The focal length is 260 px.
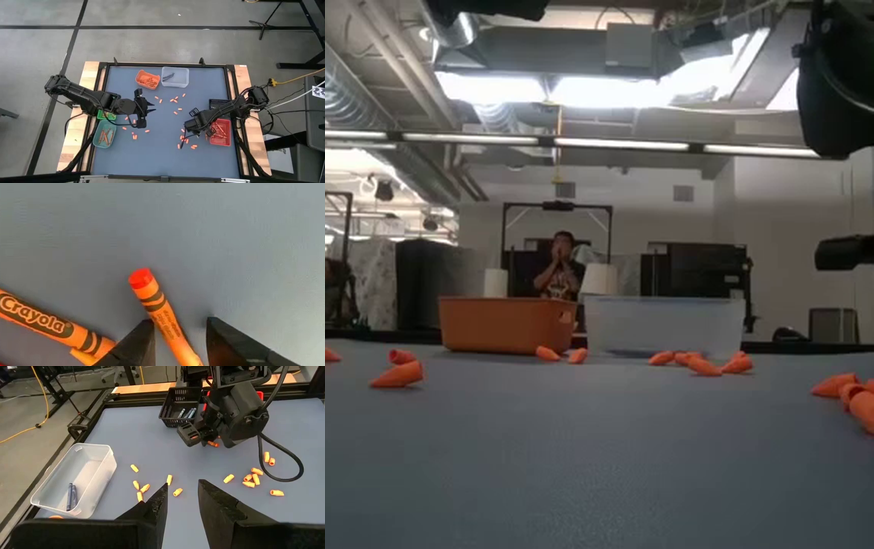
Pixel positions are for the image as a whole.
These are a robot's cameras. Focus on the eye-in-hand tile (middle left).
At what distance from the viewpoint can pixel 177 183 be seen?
0.081 metres

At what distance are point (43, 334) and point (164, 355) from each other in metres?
0.051

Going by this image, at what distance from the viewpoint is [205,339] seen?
111 millimetres

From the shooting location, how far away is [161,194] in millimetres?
82

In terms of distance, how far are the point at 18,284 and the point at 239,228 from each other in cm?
7.8

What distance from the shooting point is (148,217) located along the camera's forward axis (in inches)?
3.33

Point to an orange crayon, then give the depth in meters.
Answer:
[168, 331], 0.104 meters

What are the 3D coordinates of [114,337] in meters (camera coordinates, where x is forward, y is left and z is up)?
(0.106, 0.019, -0.026)

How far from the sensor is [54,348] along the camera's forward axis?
4.11 inches

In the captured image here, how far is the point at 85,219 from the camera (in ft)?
0.271

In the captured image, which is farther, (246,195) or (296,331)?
(296,331)

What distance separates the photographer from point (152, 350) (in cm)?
8.6

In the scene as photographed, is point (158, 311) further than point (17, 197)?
Yes

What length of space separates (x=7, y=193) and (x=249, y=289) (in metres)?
0.088

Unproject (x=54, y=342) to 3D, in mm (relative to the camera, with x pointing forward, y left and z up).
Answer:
(103, 44, -28)

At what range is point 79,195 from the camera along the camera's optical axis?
3.11 inches

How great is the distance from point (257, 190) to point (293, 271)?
0.118ft
